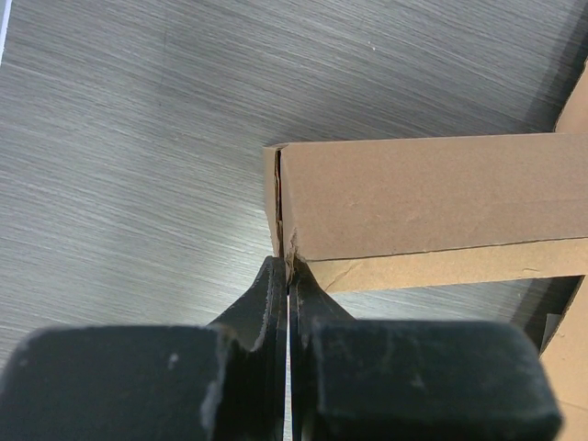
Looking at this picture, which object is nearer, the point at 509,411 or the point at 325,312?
the point at 509,411

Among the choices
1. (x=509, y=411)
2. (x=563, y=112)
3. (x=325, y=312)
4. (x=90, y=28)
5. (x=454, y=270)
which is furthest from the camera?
(x=563, y=112)

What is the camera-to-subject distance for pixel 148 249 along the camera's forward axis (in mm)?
323

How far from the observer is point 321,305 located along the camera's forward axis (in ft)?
0.305

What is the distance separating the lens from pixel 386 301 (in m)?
0.360

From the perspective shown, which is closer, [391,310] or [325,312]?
[325,312]

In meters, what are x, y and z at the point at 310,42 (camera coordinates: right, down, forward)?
(0.013, -0.152, 0.303)

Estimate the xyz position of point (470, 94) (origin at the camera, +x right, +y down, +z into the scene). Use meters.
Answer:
(0.161, -0.117, 0.327)

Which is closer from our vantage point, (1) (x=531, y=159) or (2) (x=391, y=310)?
(1) (x=531, y=159)

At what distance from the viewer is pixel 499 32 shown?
31.9 cm

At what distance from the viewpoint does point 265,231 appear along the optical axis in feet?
1.090

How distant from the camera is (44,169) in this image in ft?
0.984

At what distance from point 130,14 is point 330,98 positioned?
0.175 meters

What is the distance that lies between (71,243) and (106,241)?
0.098ft

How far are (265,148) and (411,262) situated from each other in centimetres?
19.6

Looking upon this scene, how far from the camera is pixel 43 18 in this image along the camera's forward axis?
0.912ft

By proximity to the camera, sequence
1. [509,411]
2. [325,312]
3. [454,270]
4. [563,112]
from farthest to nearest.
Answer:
1. [563,112]
2. [454,270]
3. [325,312]
4. [509,411]

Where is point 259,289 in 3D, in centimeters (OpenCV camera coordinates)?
(-1.0, 1.9, 10.5)

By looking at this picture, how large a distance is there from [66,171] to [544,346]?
1.645 feet

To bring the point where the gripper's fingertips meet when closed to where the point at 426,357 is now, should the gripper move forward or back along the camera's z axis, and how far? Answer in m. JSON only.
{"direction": "back", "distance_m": 0.117}

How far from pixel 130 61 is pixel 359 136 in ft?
0.662

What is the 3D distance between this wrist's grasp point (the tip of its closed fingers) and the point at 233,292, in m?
0.204

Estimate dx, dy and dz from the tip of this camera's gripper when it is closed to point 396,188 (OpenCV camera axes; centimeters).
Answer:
(4.7, -3.3, 0.6)

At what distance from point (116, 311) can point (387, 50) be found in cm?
33.8

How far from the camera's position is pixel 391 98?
32.0 centimetres

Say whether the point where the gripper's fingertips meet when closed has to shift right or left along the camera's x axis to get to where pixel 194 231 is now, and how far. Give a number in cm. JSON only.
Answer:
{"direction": "left", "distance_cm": 8.7}

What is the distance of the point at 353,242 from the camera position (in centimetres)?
14.5
